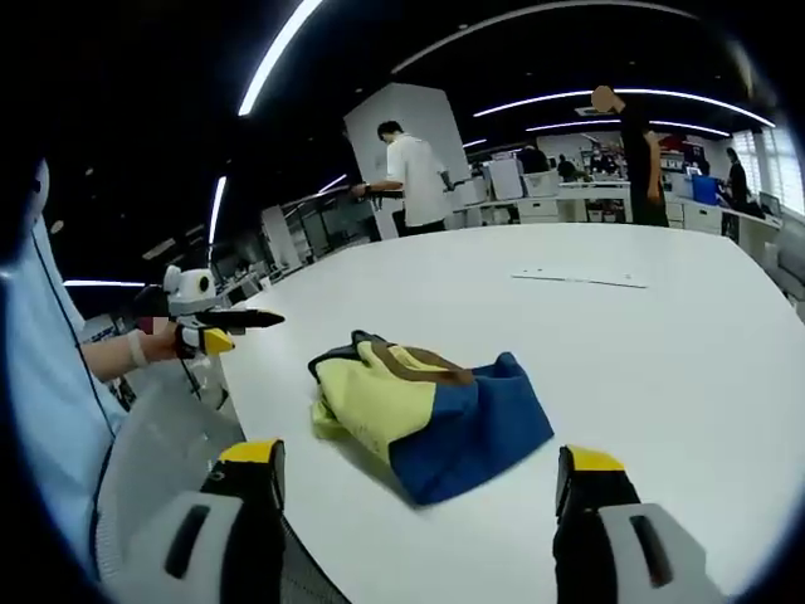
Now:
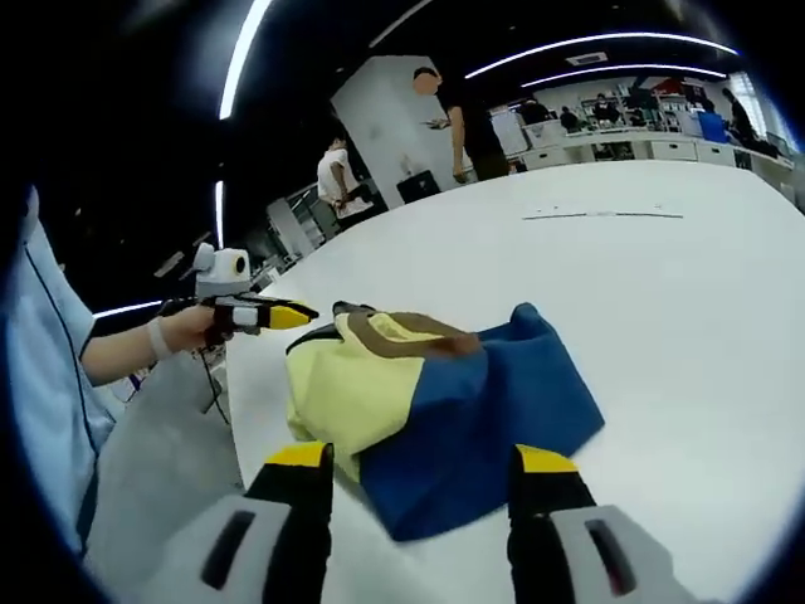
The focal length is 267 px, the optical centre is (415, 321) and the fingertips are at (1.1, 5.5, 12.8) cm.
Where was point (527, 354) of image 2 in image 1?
[505, 387]
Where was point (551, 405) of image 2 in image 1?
[520, 422]
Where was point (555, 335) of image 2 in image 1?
[525, 377]
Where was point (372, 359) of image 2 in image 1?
[396, 380]
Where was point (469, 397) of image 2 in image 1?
[467, 412]
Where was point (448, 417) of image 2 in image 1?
[453, 424]
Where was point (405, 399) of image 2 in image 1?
[425, 410]
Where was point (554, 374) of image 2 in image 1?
[523, 402]
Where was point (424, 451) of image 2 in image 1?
[436, 444]
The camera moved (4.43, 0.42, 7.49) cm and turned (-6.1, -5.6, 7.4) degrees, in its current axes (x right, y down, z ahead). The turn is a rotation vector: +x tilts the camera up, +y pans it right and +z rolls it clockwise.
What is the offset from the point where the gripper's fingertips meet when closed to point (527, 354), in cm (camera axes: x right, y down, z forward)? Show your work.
Same point in image 1: (505, 387)
Lens distortion: too large to triangulate
Depth by eye ≈ 15.9 cm
Right of the camera ≈ 7.2 cm
Down from the camera ≈ 2.1 cm
Offset = (right, down, depth) - fingertips = (7.2, 2.1, 15.9) - (1.1, 5.5, 12.8) = (6.1, -3.4, 3.1) cm
Between the fingers? no
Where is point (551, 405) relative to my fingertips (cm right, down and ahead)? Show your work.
Same point in image 1: (520, 422)
Lens distortion: too large to triangulate
Depth by eye ≈ 13.3 cm
Right of the camera ≈ 7.8 cm
Down from the camera ≈ 4.8 cm
Offset = (right, down, depth) - fingertips = (7.8, 4.8, 13.3) - (1.1, 5.5, 12.8) = (6.7, -0.7, 0.5) cm
Between the fingers? no
